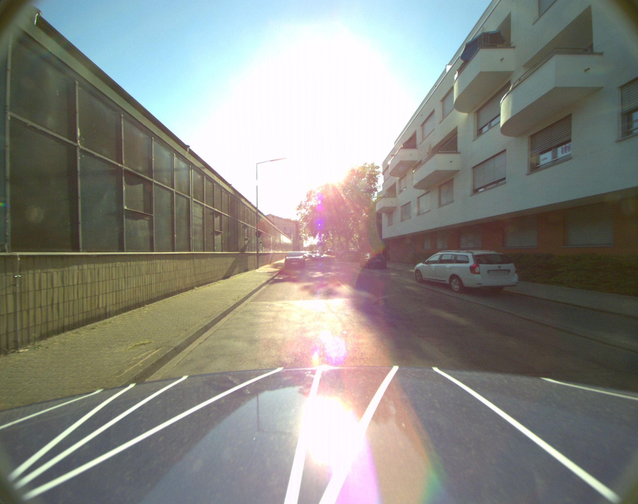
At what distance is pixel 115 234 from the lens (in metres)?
4.87

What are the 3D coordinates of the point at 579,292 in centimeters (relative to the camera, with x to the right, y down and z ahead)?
(809, 120, 700)

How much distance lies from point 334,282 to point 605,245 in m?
9.75

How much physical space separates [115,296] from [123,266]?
673 mm

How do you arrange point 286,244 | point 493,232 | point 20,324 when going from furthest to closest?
1. point 286,244
2. point 493,232
3. point 20,324

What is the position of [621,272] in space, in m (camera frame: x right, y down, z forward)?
(9.52, 0.56, 7.08)

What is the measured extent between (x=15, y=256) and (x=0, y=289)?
1.64 ft

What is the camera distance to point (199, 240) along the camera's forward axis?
28.3ft

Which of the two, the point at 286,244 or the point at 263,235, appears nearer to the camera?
the point at 263,235

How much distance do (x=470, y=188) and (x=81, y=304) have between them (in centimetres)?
1585

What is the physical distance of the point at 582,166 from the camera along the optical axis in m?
7.17

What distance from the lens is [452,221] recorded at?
1420 centimetres

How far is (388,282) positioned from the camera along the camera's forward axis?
10.5m

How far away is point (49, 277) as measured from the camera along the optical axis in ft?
11.5

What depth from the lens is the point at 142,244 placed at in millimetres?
5744

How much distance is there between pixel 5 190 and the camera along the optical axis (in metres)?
3.12

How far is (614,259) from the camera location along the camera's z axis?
23.0 feet

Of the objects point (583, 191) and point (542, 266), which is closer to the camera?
point (583, 191)

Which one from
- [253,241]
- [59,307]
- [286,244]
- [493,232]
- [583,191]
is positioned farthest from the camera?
[286,244]

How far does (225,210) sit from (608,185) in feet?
46.5

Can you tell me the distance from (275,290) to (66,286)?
6374 millimetres

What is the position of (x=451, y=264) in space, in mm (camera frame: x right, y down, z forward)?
(4967, 363, 8496)

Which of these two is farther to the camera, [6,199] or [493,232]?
[493,232]
